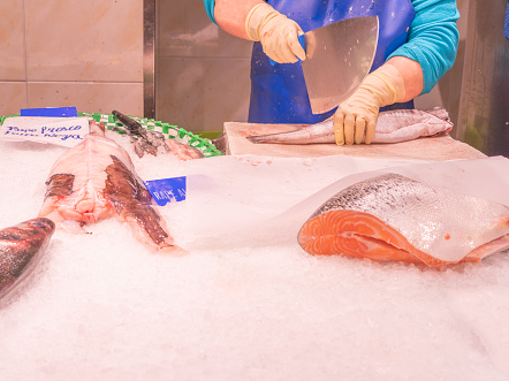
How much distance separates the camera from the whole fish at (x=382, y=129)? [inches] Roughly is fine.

72 inches

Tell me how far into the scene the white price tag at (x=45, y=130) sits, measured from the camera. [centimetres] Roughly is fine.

165 centimetres

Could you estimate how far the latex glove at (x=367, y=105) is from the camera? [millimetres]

1812 millimetres

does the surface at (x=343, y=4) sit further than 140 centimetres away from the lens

Yes

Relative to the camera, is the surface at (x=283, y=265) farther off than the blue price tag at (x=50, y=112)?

No

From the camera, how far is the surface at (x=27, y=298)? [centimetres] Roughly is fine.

110 centimetres

